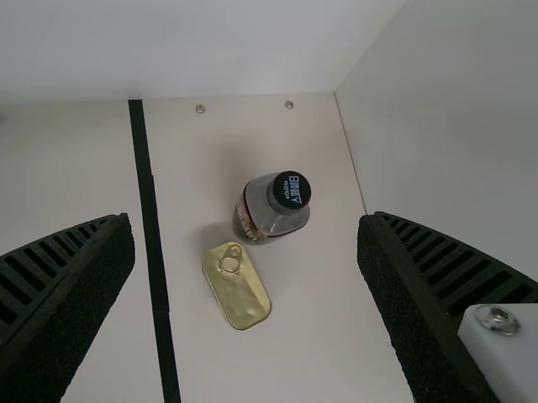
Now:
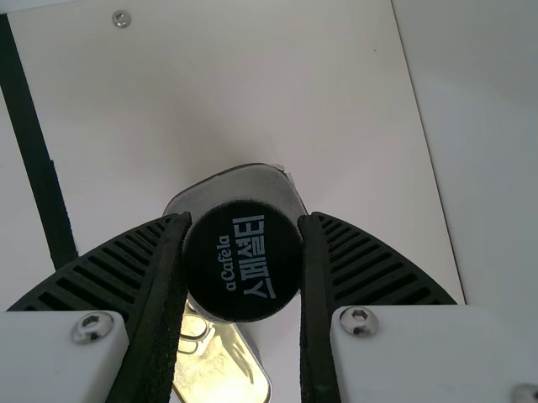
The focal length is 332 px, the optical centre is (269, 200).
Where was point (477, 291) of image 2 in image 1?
hidden
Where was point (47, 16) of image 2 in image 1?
[162, 103]
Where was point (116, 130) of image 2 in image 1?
[190, 163]
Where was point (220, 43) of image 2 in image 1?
[250, 127]
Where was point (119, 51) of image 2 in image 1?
[197, 124]
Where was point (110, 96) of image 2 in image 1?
[189, 145]
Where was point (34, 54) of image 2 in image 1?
[153, 120]
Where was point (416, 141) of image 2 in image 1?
[351, 189]
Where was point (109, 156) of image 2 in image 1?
[185, 176]
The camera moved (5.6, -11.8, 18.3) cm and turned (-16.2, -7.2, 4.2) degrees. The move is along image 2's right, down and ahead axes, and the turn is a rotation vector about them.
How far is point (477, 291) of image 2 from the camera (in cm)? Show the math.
Match in image 1: hidden, so can't triangulate
Estimated depth ≈ 28.0 cm
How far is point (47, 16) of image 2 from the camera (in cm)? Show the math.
Match in image 1: (162, 103)
Lens distortion: small
Without the rotation = (162, 103) rotated by (16.2, 7.2, -4.2) degrees = (185, 2)
Shift in x = 185 - 47 = 138 px
Pixels from centre = 185 - 269 = -84 px
Depth = (focal length · move right - pixels from centre · move ahead) / shift = (332 · 5.6 - (-84) · 18.3) / 138 = (1859.2 - (-1537.2)) / 138 = 3396.4 / 138 = 24.6 cm
